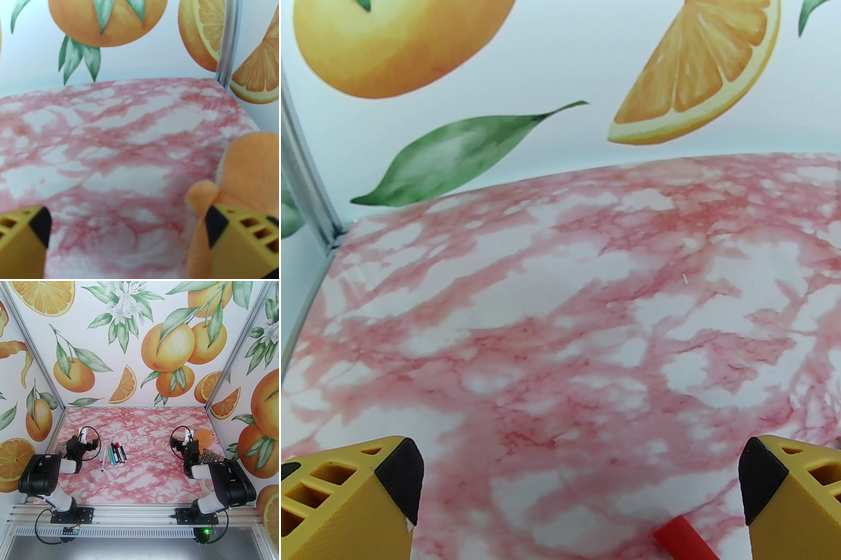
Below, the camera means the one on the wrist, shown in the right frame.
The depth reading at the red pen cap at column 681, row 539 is 0.122 metres.
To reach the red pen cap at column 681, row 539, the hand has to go right.
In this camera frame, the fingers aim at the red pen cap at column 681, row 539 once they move down.
